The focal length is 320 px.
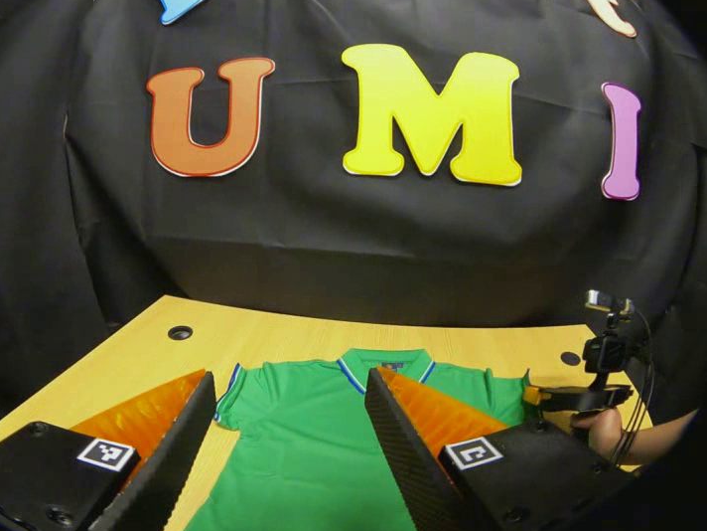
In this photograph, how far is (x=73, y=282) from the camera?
1.879 ft

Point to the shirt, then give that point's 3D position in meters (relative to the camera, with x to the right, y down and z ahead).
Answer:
[310,480], at (-0.035, 0.287, 0.291)

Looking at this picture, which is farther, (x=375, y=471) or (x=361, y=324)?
(x=361, y=324)

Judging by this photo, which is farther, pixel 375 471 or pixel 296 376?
pixel 296 376

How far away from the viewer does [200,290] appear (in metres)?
0.69

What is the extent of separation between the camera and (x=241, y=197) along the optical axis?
0.59 metres

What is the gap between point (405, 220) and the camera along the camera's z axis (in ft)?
1.89

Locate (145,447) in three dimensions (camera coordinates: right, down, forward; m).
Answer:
(-0.061, 0.068, 0.068)

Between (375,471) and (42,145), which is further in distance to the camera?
(42,145)

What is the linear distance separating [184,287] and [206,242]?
0.17 metres

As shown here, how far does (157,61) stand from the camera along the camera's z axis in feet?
1.60

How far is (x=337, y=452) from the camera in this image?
13.26 inches

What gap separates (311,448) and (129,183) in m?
0.70

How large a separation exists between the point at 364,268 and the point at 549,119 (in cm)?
51.7

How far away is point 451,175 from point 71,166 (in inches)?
34.12

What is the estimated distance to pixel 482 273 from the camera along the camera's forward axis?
2.004ft

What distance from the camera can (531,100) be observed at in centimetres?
46.8

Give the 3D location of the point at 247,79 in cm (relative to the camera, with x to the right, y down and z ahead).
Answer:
(-19.4, -42.1, 50.4)
